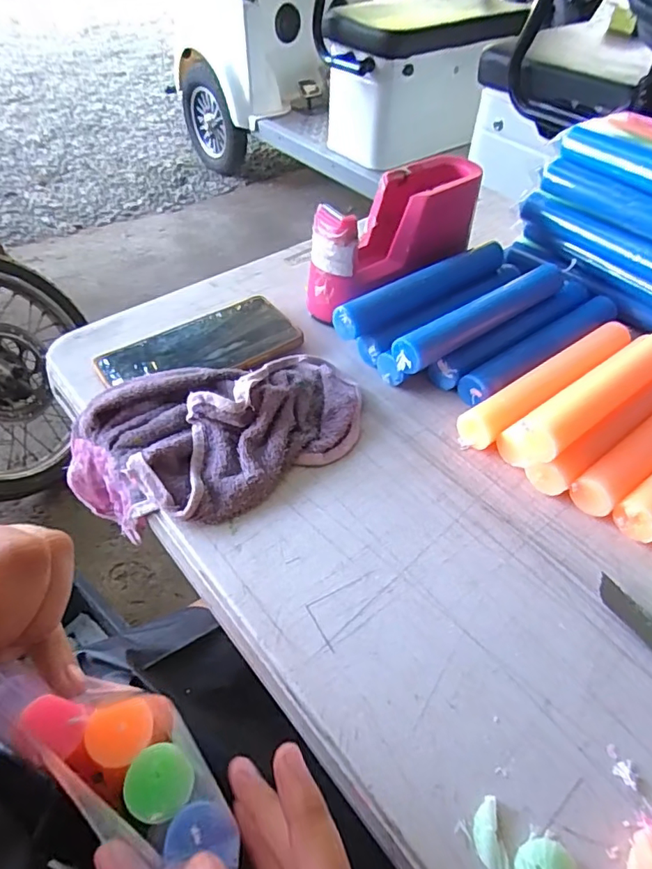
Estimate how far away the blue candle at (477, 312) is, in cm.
44.7
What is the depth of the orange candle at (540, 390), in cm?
42.6
